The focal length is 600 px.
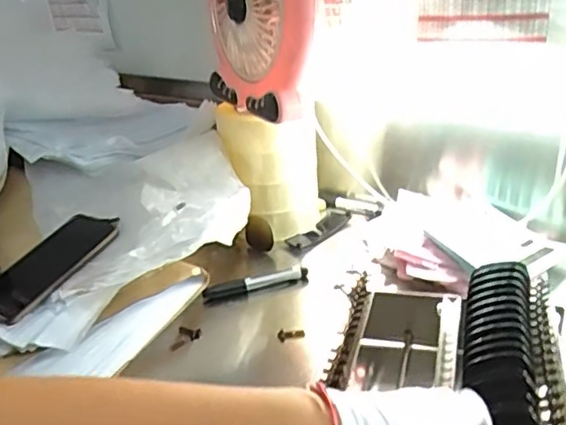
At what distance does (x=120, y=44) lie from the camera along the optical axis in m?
1.160

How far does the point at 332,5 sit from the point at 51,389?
0.582 m

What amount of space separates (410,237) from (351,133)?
0.275m

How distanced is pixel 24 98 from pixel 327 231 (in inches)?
19.16

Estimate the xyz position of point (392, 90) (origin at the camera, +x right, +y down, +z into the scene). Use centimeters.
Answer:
(17.3, -19.3, 94.9)

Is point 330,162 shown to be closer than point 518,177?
No

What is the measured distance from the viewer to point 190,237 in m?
0.686

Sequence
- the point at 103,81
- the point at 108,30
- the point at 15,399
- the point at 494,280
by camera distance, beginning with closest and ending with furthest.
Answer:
the point at 15,399, the point at 494,280, the point at 103,81, the point at 108,30

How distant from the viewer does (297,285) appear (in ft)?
2.569

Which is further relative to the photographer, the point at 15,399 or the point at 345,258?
the point at 345,258

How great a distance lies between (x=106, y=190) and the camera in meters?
0.762

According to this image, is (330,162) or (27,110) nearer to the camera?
(27,110)

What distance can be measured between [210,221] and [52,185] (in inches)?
9.05

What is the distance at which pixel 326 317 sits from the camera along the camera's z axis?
0.826 meters

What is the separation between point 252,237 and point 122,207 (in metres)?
0.192

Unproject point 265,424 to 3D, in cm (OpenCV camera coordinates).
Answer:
(-0.8, 10.4, 29.4)

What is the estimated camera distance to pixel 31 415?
0.269 meters

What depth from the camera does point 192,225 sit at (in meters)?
0.701

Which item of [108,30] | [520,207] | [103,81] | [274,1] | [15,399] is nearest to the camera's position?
[15,399]

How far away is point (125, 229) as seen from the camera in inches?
28.25

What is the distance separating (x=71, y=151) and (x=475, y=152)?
0.570 meters

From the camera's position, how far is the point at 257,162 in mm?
811

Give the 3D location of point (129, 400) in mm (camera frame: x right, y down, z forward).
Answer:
(-72, 88, 283)
